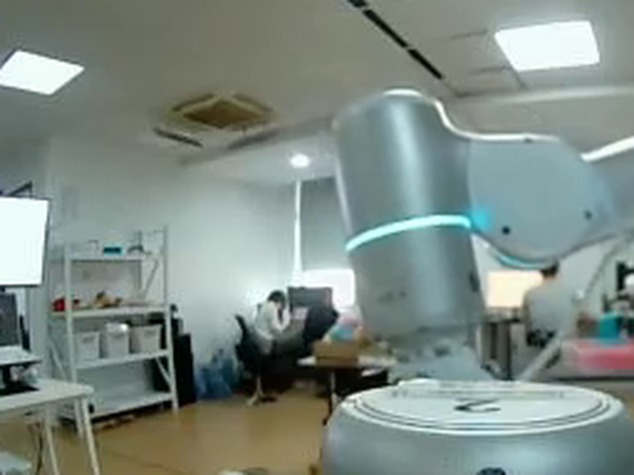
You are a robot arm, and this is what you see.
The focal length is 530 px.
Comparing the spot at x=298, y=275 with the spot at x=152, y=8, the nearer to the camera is the spot at x=152, y=8.
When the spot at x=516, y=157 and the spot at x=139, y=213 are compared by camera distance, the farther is the spot at x=139, y=213.
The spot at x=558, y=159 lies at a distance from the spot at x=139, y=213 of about 5.13 m.
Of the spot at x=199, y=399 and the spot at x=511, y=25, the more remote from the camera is the spot at x=199, y=399.
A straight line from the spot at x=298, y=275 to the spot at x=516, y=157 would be 5.50 m long.
